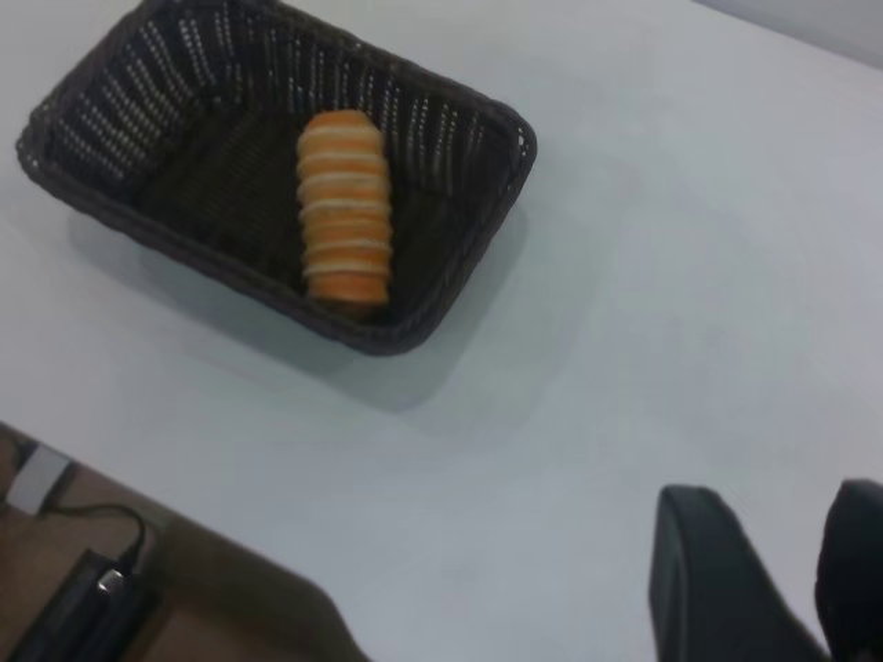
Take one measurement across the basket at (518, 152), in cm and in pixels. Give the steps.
True span ≈ 29.7 cm
Edge pixels: (86, 55), (483, 255)
Apparent span = √((483 − 86)² + (255 − 55)²) = 445 px
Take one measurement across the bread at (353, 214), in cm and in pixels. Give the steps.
True span ≈ 6.1 cm
Edge pixels: (300, 216), (391, 213)
Apparent span = √((391 − 300)² + (216 − 213)²) = 91 px
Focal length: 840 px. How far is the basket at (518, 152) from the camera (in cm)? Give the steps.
Distance from the camera = focal length × true span ÷ apparent span = 840 × 29.7 ÷ 445 = 56.1 cm
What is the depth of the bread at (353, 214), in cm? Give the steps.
Distance from the camera = focal length × true span ÷ apparent span = 840 × 6.1 ÷ 91 = 56.3 cm
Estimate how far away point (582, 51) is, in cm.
69.2
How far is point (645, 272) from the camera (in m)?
0.608
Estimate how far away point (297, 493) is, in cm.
53.4
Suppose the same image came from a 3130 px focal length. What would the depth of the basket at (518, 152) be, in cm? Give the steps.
Distance from the camera = focal length × true span ÷ apparent span = 3130 × 29.7 ÷ 445 = 208.9 cm
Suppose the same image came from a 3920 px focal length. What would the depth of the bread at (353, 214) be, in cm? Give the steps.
Distance from the camera = focal length × true span ÷ apparent span = 3920 × 6.1 ÷ 91 = 262.8 cm
